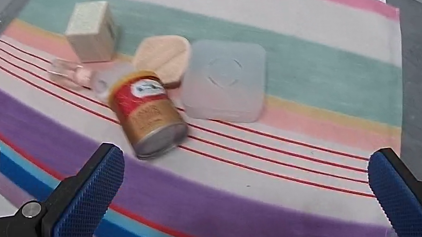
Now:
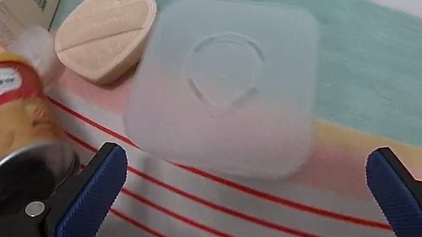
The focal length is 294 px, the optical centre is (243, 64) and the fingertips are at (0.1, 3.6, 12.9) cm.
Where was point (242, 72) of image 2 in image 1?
[232, 73]
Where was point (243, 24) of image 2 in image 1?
[232, 52]
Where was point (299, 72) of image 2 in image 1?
[258, 72]
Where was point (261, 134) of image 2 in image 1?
[241, 99]
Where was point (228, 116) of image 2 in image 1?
[227, 91]
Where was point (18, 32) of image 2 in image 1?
[101, 51]
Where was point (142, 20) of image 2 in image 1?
[184, 51]
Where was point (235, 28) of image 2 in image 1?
[228, 54]
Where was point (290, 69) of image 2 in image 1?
[253, 71]
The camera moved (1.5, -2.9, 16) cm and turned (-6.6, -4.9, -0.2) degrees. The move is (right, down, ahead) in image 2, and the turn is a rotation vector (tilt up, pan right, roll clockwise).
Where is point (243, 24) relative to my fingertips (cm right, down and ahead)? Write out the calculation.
Match in image 1: (232, 52)
Lens distortion: too large to triangulate
Depth by eye ~ 13.9 cm
Right of the camera = (x - centre x) * depth / focal length = (243 - 243) * 13.9 / 294 = 0.0 cm
Down from the camera = (y - centre y) * depth / focal length = (24 - 64) * 13.9 / 294 = -1.9 cm
Offset = (right, down, depth) - fingertips = (0.0, -1.9, 13.9) - (0.1, 3.6, 12.9) = (-0.1, -5.5, 1.0) cm
Is that point where the fingertips would close? no
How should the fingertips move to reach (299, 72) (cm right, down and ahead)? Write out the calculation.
Match in image 1: (258, 72)
Lens distortion: small
With the camera's turn undone = (258, 72) rotated by (6.6, 4.9, 0.2) degrees = (284, 38)
Disparity in y = 38 - 72 = -34 px
Pixels from centre = 38 - 64 = -26 px
Depth = (focal length * move down - pixels from centre * move ahead) / disparity = (294 * (-2.9) - (-26) * 16) / (-34) = (-852.6 - (-416)) / (-34) = -436.6 / (-34) = 12.8 cm
Right of the camera = (x - centre x) * depth / focal length = (299 - 243) * 12.8 / 294 = 2.4 cm
Down from the camera = (y - centre y) * depth / focal length = (72 - 64) * 12.8 / 294 = 0.3 cm
Offset = (right, down, depth) - fingertips = (2.4, 0.3, 12.8) - (0.1, 3.6, 12.9) = (2.3, -3.3, -0.1) cm
Is that point where the fingertips would close? no
